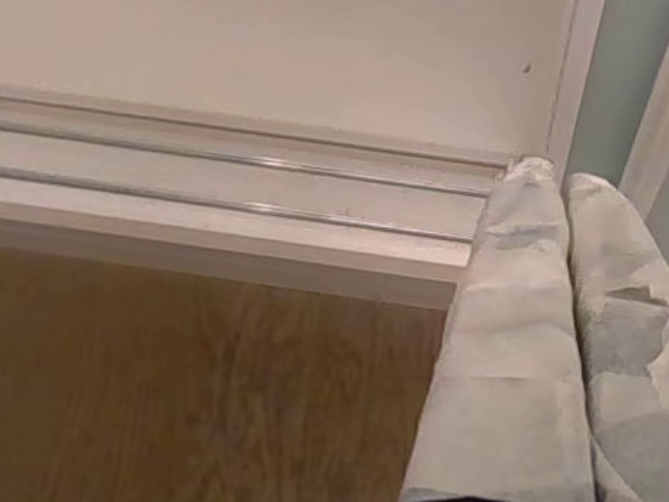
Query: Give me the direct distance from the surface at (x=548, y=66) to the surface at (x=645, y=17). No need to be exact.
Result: Estimated: 28 cm.
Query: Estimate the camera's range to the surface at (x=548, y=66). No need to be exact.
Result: About 71 cm from the camera.
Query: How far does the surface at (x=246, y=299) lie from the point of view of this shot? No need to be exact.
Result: Depth: 74 cm.
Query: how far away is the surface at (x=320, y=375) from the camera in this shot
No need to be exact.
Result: Around 71 cm.
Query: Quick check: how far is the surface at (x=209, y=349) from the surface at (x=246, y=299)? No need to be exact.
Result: I get 5 cm.
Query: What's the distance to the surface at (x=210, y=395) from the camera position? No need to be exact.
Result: 71 cm.
